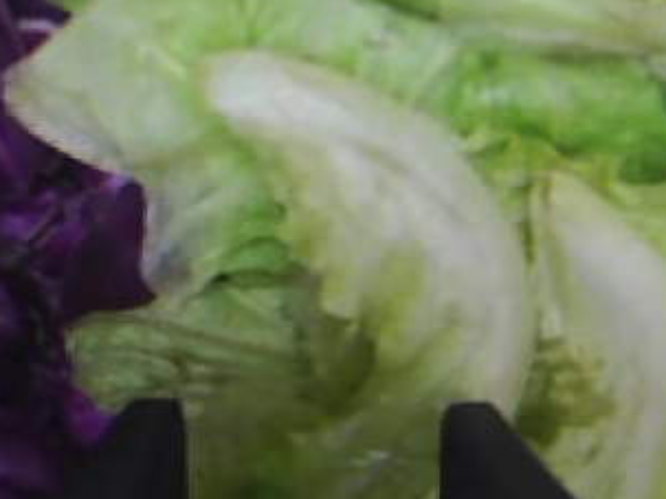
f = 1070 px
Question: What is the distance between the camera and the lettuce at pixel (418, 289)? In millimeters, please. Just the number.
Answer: 122

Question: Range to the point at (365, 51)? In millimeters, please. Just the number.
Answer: 121

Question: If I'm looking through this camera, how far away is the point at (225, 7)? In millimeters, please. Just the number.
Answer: 120

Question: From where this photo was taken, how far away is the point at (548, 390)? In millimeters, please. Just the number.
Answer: 135

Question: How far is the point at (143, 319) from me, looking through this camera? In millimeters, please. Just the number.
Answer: 139

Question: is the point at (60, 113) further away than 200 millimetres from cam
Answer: Nope.

